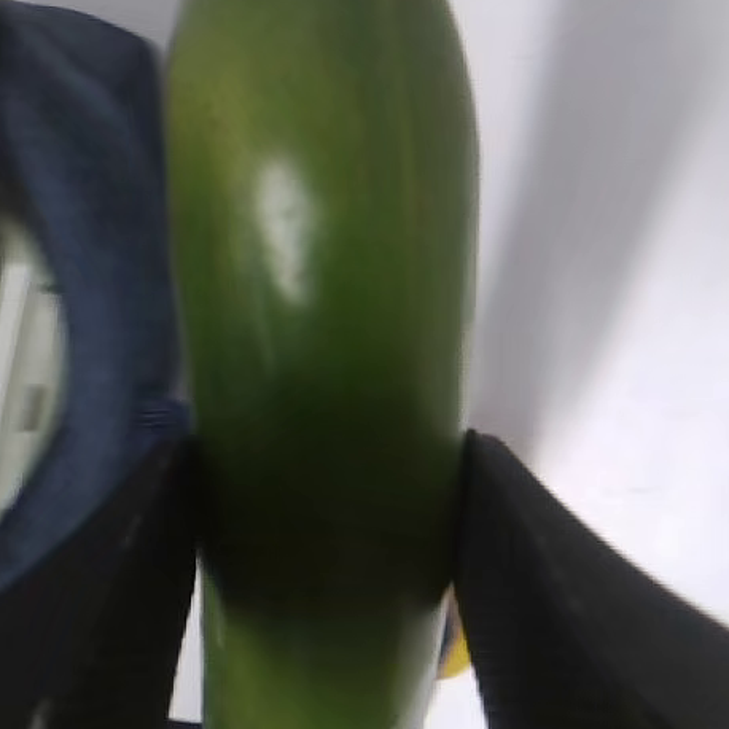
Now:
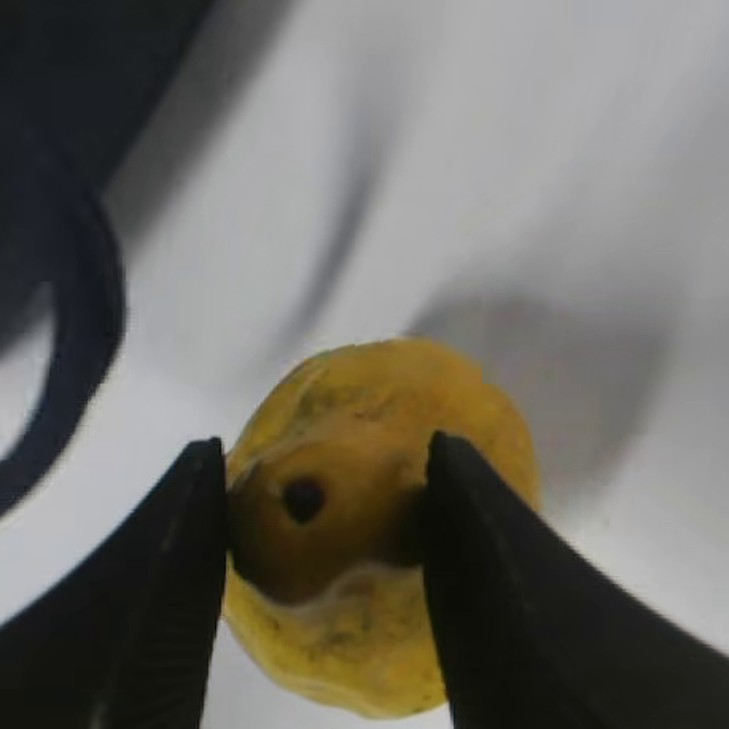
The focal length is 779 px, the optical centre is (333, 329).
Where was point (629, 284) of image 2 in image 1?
[486, 338]
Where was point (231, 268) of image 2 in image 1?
hidden
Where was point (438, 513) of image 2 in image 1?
on the gripper
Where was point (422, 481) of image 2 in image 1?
moved
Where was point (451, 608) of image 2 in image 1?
on the gripper
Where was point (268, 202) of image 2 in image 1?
hidden
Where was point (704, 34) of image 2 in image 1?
[506, 150]
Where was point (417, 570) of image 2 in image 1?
moved
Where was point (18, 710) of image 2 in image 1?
on the gripper
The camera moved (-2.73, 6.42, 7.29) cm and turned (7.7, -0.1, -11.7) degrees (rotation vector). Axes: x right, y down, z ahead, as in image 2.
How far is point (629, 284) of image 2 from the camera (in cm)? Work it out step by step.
Match in image 1: (486, 338)
Lens distortion: small
Without the rotation = (486, 338) rotated by (-7.7, 0.1, 11.7) degrees = (474, 474)
Parallax in y = 474 - 284 = 190 px
Pixels from centre = 474 - 329 = 145 px
Depth = (focal length * move down - pixels from centre * move ahead) / parallax = (779 * 6.42 - 145 * 7.29) / 190 = (5001.18 - 1057.05) / 190 = 3944.13 / 190 = 20.8 cm
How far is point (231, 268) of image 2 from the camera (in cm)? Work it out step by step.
Match in image 1: hidden, so can't triangulate
Depth by eye ~ 25.7 cm
